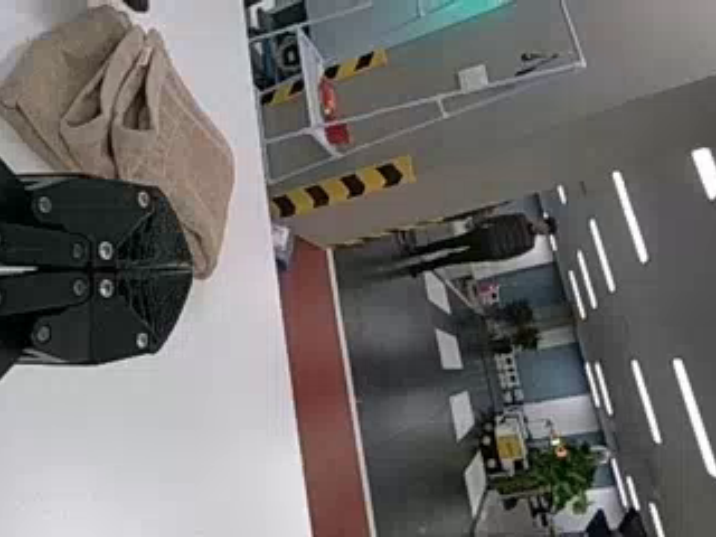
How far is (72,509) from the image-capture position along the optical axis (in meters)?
0.318

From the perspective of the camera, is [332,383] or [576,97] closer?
[576,97]

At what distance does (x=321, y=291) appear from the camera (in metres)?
3.180

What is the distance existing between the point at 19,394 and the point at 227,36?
580 millimetres

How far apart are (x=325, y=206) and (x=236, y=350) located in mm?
1988

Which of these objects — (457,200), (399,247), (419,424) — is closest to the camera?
(457,200)

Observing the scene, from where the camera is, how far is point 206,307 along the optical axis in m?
0.510

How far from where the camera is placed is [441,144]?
224.1 centimetres

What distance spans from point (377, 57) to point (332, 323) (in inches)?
65.72

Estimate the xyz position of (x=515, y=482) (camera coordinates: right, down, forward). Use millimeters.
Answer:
(2549, 3458, 7854)

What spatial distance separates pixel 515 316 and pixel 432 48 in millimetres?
12374

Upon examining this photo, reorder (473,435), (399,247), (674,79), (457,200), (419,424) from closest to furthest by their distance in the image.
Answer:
(674,79) → (457,200) → (419,424) → (399,247) → (473,435)

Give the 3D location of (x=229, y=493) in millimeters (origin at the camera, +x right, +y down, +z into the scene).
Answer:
(-126, 219, 471)

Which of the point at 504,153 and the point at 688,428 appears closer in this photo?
the point at 504,153

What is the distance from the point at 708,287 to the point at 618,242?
2.773m

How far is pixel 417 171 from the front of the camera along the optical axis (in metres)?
2.293

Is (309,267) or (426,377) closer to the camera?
(309,267)

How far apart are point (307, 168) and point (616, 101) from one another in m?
1.396

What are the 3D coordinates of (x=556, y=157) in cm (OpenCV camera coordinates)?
(97.1, -54.4, 238.3)

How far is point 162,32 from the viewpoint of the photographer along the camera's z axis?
21.91 inches

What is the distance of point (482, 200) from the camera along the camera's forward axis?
2.770 m

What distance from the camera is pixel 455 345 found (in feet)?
26.248

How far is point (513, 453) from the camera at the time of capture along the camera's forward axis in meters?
8.073
